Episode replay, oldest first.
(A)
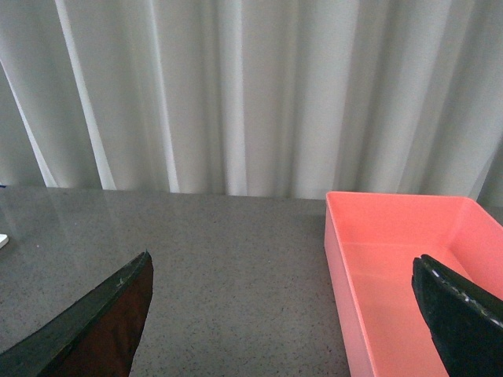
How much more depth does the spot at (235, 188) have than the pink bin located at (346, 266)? The spot at (235, 188) is farther by 37.2 centimetres.
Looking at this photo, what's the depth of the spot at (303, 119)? About 65.3 centimetres from the camera.
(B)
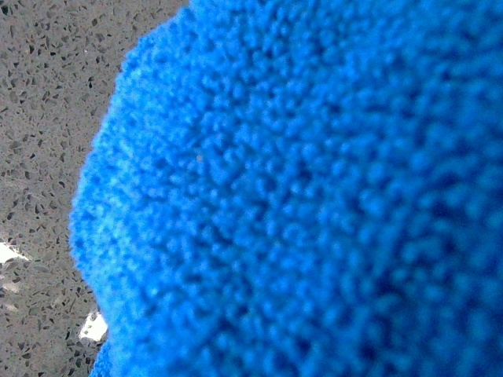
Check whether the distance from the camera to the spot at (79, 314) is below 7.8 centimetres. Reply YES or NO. NO
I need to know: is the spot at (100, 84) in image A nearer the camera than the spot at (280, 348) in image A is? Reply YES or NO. NO
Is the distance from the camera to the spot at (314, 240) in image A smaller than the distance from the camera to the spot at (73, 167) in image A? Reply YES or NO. YES
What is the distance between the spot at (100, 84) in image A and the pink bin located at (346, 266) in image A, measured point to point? Approximately 58.2 centimetres.
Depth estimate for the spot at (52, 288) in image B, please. Looks like 11.8 centimetres.
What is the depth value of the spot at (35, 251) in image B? The spot at (35, 251) in image B sits about 11.8 centimetres away.
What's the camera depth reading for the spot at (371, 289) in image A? About 48.2 centimetres from the camera.
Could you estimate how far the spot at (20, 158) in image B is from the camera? 11.8 centimetres or so.
